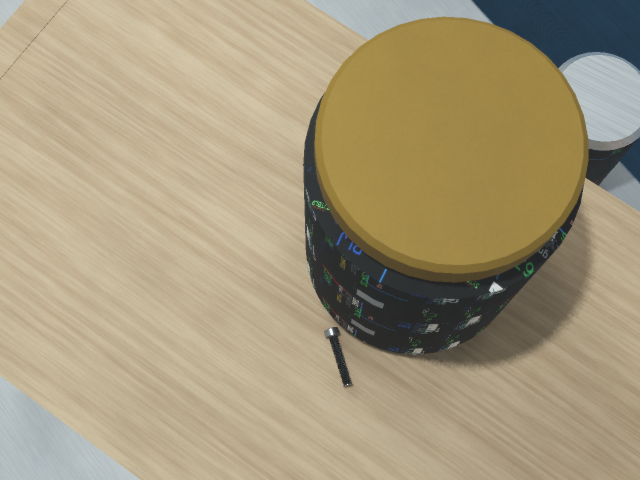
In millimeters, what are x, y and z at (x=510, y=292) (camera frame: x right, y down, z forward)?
(61, 17, 323)

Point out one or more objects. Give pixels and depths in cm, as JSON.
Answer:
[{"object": "bolt", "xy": [338, 354], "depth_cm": 40.7}]

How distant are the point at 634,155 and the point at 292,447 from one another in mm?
1143

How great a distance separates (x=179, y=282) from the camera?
41.9cm

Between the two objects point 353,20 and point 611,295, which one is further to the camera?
point 353,20

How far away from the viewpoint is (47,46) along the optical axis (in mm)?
448

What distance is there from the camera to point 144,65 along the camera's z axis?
0.446 meters

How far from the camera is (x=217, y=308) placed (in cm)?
41.7

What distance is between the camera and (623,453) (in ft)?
1.318

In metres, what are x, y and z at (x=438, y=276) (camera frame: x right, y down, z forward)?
(0.035, 0.011, 0.292)

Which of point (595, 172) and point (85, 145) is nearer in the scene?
point (85, 145)

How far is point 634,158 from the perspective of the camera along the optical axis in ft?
4.705

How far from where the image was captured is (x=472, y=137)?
0.973ft

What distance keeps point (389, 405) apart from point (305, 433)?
36 millimetres

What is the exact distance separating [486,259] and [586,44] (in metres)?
1.137

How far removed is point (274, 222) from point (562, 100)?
160mm

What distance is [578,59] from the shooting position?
627 millimetres

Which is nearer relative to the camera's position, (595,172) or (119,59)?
(119,59)
